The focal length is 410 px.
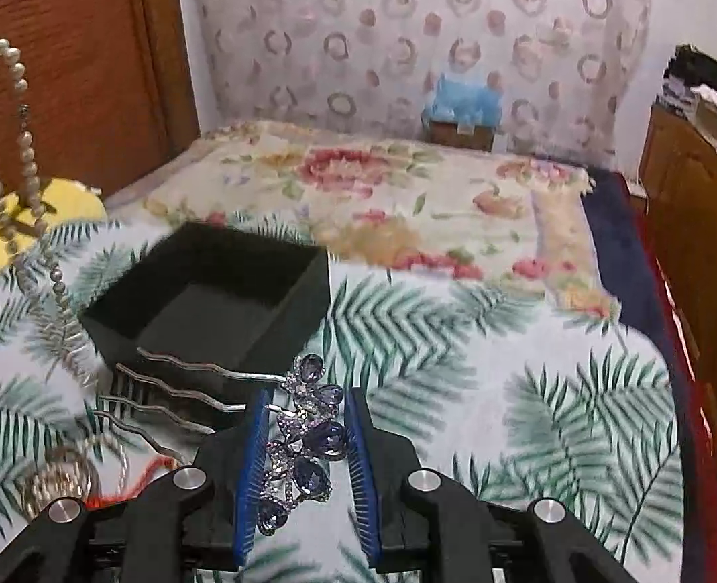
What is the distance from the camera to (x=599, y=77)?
5.042 ft

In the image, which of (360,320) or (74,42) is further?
(74,42)

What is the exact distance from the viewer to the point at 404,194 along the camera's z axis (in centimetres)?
109.1

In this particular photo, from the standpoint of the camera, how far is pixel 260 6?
1.734m

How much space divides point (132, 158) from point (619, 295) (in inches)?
56.00

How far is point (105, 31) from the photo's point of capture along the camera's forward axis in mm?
883

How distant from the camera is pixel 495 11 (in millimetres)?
1537

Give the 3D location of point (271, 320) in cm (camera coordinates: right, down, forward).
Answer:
(-4.9, 1.6, 22.9)

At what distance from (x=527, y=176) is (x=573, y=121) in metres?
0.891

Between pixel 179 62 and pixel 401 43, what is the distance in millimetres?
1192

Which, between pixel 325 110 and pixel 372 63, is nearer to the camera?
pixel 372 63

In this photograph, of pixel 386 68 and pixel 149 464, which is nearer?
pixel 149 464

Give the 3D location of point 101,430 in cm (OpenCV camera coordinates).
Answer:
(-17.0, 9.4, 22.7)

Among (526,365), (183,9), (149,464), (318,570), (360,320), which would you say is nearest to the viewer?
(318,570)

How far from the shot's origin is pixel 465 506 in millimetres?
72

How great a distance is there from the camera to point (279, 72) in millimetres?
1967

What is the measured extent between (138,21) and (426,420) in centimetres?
142.9

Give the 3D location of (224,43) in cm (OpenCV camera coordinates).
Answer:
(-69.9, -138.1, 190.3)

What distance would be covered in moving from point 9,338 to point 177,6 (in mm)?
2238

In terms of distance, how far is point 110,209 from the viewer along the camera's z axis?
901 mm

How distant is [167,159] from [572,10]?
1893 mm

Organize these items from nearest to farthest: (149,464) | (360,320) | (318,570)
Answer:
1. (318,570)
2. (149,464)
3. (360,320)

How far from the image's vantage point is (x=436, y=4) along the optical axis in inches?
62.58
